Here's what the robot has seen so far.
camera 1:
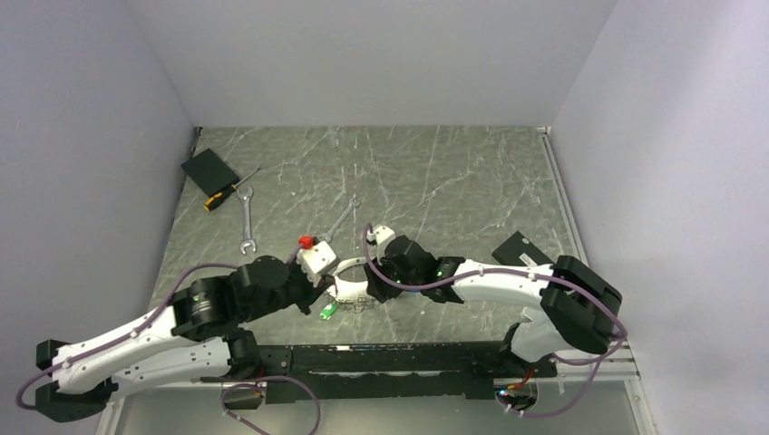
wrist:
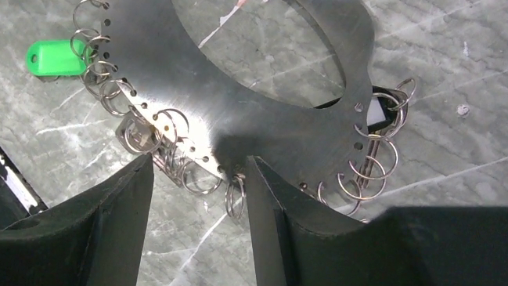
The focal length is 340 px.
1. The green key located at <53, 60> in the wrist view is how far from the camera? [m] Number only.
0.213
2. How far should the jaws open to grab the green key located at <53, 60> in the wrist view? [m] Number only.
0.023
